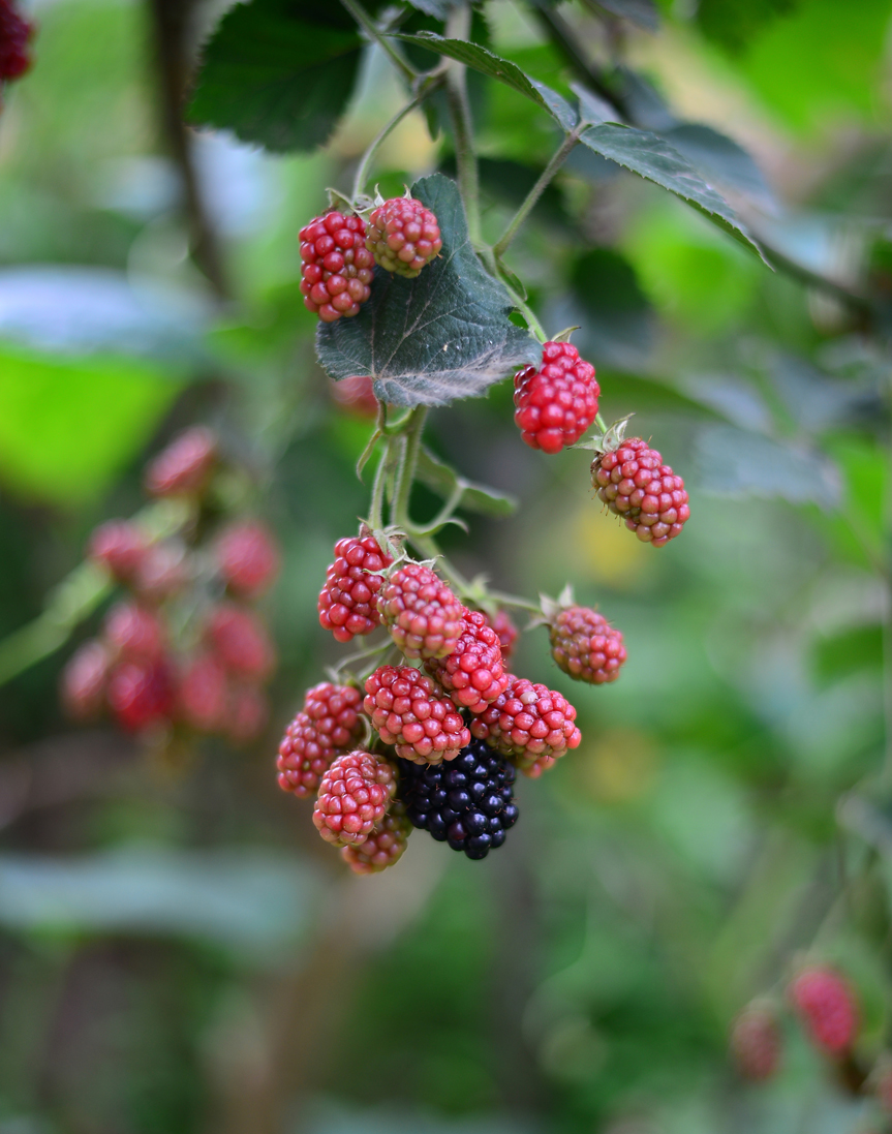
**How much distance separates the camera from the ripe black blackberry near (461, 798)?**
0.213 m.

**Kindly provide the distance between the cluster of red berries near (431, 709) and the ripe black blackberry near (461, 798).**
0.020 m.

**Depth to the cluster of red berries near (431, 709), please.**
0.202 m.

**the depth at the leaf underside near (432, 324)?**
0.208 m.

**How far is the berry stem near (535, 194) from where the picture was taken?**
0.203 m.

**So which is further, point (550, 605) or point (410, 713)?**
Point (550, 605).

